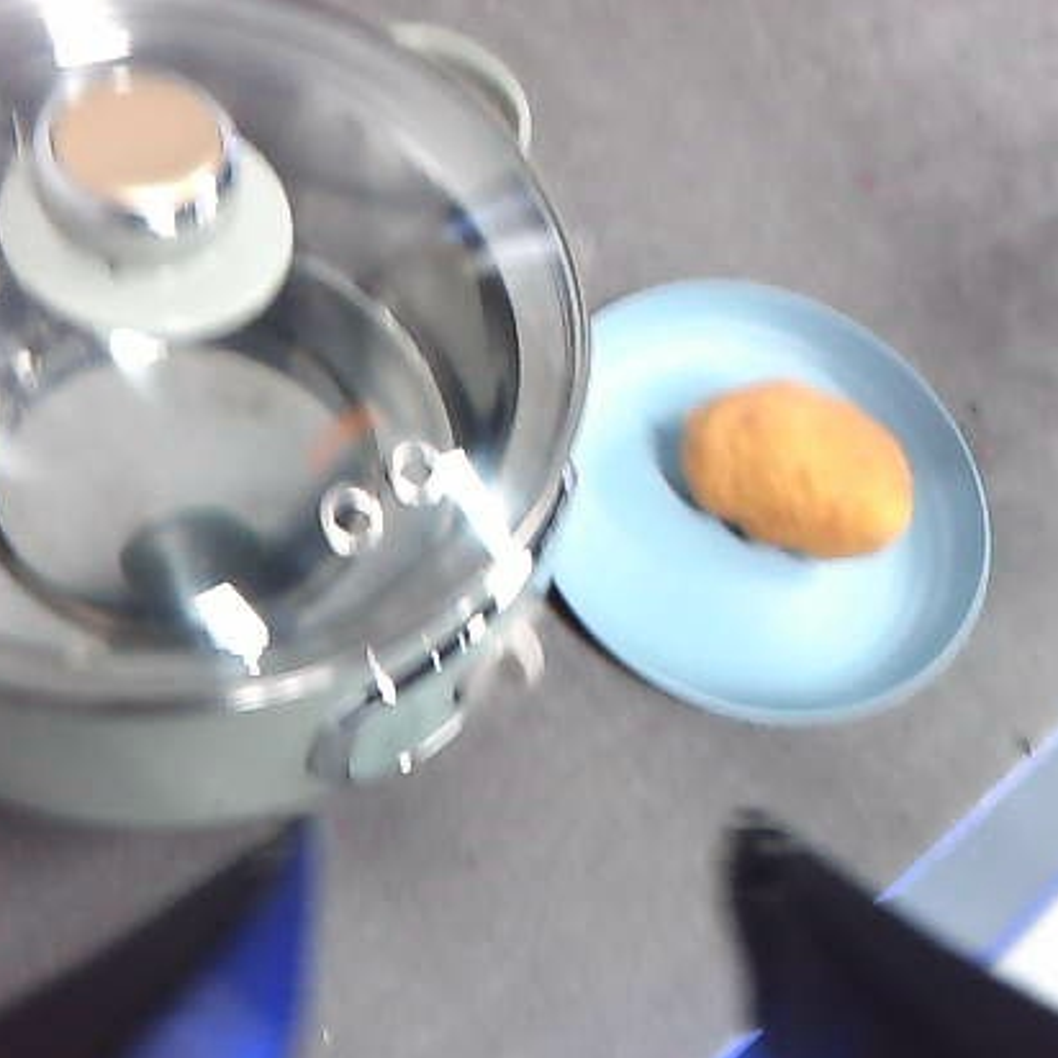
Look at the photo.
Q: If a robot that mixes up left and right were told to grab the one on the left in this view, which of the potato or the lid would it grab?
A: the potato
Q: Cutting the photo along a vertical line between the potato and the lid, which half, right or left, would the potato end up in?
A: right
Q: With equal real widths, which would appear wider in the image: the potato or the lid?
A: the lid
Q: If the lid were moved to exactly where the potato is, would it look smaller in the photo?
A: yes
